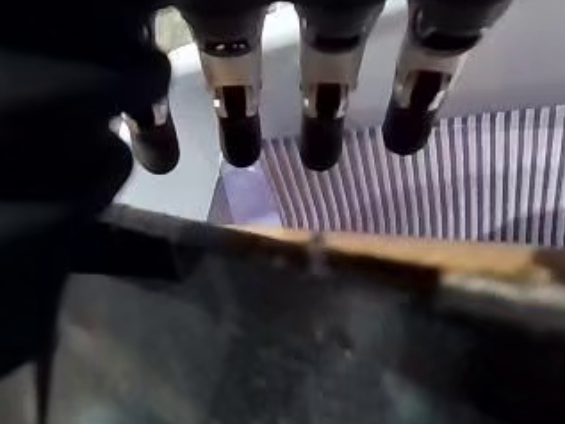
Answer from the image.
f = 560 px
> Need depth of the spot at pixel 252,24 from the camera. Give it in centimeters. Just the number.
10.8
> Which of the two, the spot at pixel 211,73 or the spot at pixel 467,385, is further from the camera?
spot at pixel 211,73
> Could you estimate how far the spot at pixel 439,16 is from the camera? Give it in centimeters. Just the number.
10.0
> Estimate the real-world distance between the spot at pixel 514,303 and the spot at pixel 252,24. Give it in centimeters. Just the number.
6.7
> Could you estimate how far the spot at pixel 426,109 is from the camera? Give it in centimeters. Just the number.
15.6
